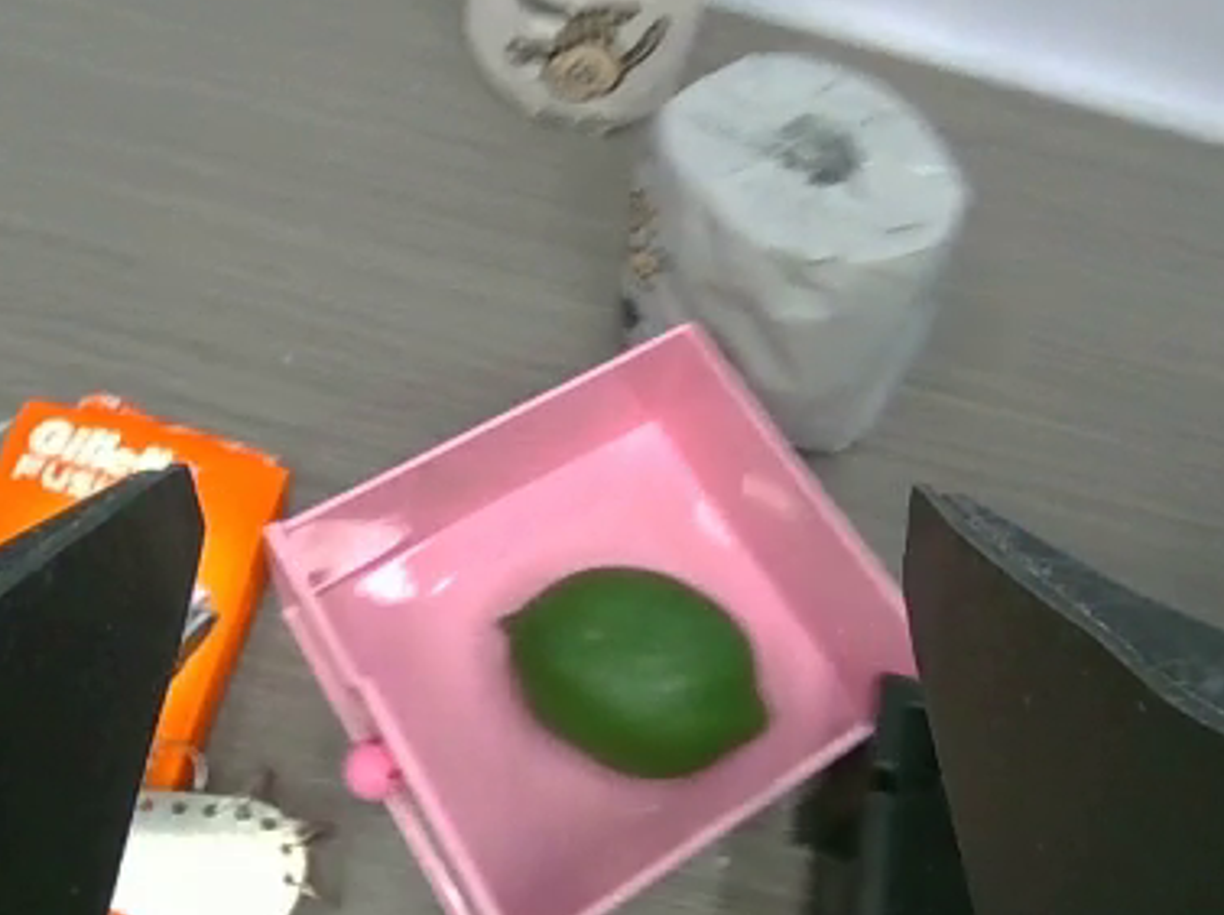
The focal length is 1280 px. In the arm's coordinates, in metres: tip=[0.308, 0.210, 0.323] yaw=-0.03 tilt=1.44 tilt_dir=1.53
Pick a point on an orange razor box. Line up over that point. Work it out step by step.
Orange razor box: at (60, 452)
Going straight down, the gripper lands at: (463, 888)
Offset right in the picture ~ -0.149 m
Offset up in the picture ~ 0.147 m
Picture right, in the arm's axes = (cos(yaw), sin(yaw)) = (cos(-0.03), sin(-0.03)) = (1.000, -0.030)
Picture up, in the arm's axes = (-sin(yaw), cos(yaw)) = (0.030, 1.000)
Move = offset right * picture right + offset up * picture up = -0.149 * (1.000, -0.030) + 0.147 * (0.030, 1.000) = (-0.145, 0.151) m
Target = tip + move = (0.308, 0.210) + (-0.145, 0.151) = (0.163, 0.361) m
Distance to move = sqrt((-0.145)**2 + 0.151**2) = 0.209 m
Lined up before moving (within 0.02 m)? 0.209 >= 0.02, so no
